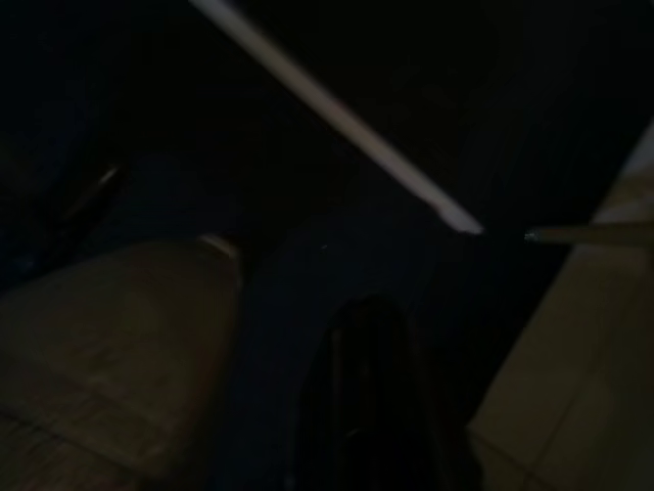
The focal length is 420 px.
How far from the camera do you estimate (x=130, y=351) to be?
0.289 ft

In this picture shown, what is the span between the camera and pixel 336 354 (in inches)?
3.03

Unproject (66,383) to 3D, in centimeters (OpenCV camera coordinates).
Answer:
(-4.9, 2.7, 7.7)

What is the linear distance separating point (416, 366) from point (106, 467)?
0.057 metres

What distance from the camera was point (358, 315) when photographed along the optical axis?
0.280 feet

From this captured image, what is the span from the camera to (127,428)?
7.7 centimetres

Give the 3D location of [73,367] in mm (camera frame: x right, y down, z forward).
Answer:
(-49, 24, 79)

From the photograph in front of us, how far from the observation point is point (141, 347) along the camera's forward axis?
90 mm

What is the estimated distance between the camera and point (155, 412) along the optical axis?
0.081 metres

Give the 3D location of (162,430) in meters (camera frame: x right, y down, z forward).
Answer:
(-0.032, 0.037, 0.080)

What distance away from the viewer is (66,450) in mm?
71

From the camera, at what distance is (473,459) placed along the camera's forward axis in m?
0.064

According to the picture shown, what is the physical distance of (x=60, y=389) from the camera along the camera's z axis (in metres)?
0.076
